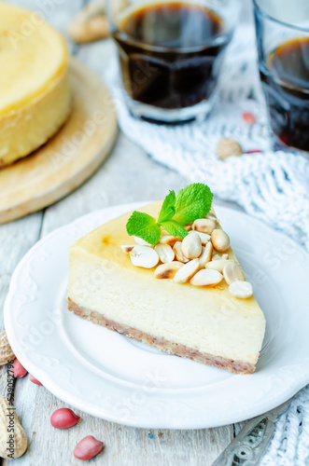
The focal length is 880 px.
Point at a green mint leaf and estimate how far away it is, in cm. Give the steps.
Location: (192, 203)
Endpoints: (176, 221), (207, 186)
Span in the image = √((207 - 176)² + (221 - 186)²) = 47 px
Physical span ≈ 2.3 cm
Distance = focal length · physical span / span in the image = 880 · 2.3 / 47 = 43.1 cm
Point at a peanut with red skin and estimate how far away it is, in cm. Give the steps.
Location: (88, 448)
Endpoints: (73, 454), (102, 442)
Span in the image = √((102 - 73)² + (454 - 442)²) = 31 px
Physical span ≈ 1.4 cm
Distance = focal length · physical span / span in the image = 880 · 1.4 / 31 = 39.7 cm
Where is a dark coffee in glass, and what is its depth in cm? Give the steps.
Location: (171, 53)
Endpoints: (133, 98), (208, 9)
Span in the image = √((208 - 133)² + (98 - 9)²) = 116 px
Physical span ≈ 7.3 cm
Distance = focal length · physical span / span in the image = 880 · 7.3 / 116 = 55.4 cm
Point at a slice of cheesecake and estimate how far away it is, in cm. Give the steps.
Location: (165, 299)
Endpoints: (70, 254), (260, 342)
Span in the image = √((260 - 70)² + (342 - 254)²) = 209 px
Physical span ≈ 9.8 cm
Distance = focal length · physical span / span in the image = 880 · 9.8 / 209 = 41.3 cm
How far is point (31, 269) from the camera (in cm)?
44.1
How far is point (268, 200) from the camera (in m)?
0.49
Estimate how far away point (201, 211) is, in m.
0.43
